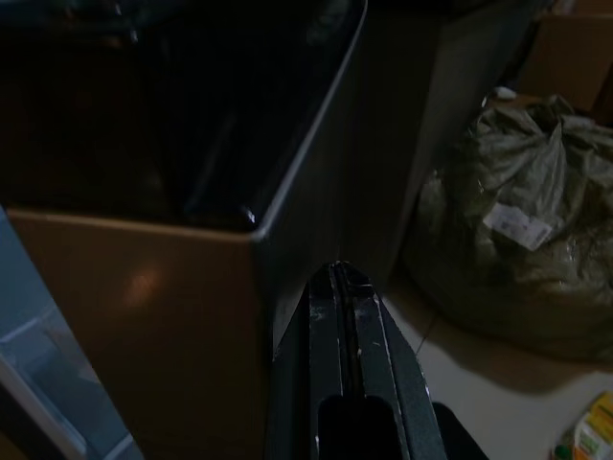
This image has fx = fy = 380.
What is the distance between the point at (x=353, y=375) and the point at (x=470, y=261), measured point to point (cm)? 94.5
Report the depth value at the point at (x=543, y=142). (Unit: cm) 94.5
Distance between the point at (x=385, y=360) and the point at (x=412, y=420) please
(Unit: cm) 1.1
